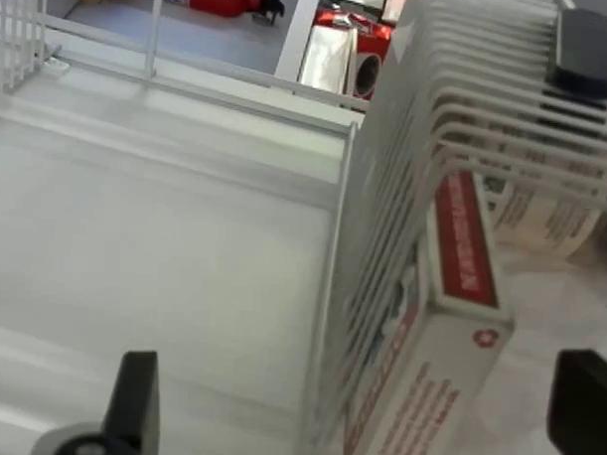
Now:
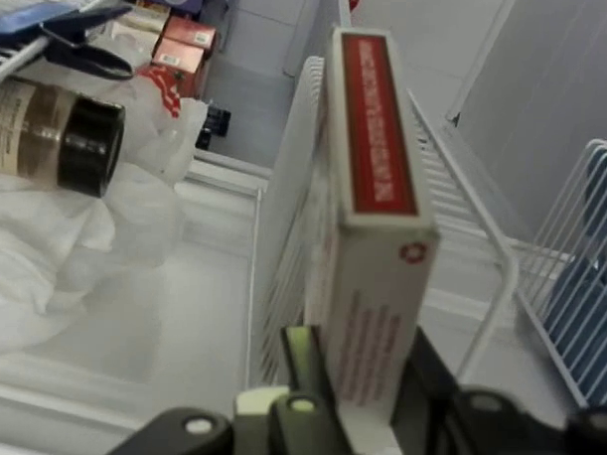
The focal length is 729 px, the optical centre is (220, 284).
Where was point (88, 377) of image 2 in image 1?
out of view
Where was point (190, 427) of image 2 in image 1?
on the gripper
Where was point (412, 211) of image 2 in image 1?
moved
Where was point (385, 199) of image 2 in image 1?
moved
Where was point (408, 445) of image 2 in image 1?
on the gripper
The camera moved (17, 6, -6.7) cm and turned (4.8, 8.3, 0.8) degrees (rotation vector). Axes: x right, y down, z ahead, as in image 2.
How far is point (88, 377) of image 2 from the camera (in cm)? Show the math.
Match in image 1: out of view, so can't triangulate
Depth: about 33.5 cm
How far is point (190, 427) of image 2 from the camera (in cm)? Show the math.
Match in image 1: it moves with the camera, so can't triangulate
Depth: about 11.8 cm
